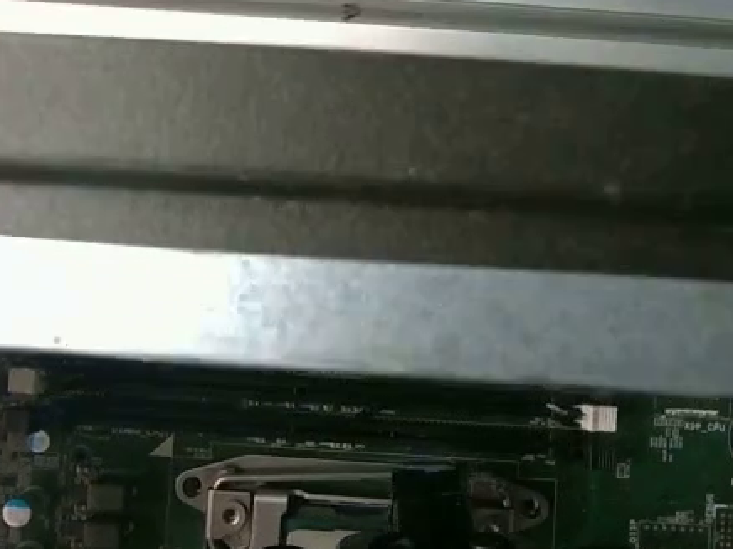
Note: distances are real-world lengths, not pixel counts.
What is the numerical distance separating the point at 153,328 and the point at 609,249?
27 mm

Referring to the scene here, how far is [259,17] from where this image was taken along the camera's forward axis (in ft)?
0.699

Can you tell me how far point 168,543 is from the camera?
0.188 metres

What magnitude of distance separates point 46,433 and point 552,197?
0.182 metres

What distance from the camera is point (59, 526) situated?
189 millimetres

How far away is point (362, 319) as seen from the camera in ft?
0.128

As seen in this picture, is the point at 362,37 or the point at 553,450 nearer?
the point at 553,450

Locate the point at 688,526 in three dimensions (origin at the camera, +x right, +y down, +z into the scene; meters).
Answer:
(0.090, 0.070, 0.185)

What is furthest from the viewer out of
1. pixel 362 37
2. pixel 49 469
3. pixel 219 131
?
pixel 362 37

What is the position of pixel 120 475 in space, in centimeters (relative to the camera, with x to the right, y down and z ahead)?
(-6.8, 5.6, 18.8)

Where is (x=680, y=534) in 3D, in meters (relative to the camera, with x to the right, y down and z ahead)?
(0.087, 0.073, 0.185)

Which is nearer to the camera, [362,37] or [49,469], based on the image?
[49,469]

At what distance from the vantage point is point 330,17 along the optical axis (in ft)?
0.702

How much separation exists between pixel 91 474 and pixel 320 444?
0.064 meters

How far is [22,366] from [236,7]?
126mm

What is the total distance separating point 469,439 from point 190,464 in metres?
0.078

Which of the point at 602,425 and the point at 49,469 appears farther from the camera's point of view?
the point at 49,469

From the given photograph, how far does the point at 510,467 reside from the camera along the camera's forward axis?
0.186 m

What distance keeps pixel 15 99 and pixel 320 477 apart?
0.162 metres

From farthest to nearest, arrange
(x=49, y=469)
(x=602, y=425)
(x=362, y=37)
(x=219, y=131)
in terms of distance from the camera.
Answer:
(x=362, y=37) > (x=49, y=469) > (x=602, y=425) > (x=219, y=131)

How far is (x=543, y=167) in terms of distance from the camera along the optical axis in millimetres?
37

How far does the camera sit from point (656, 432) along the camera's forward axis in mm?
186

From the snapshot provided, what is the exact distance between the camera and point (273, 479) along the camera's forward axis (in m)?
0.186
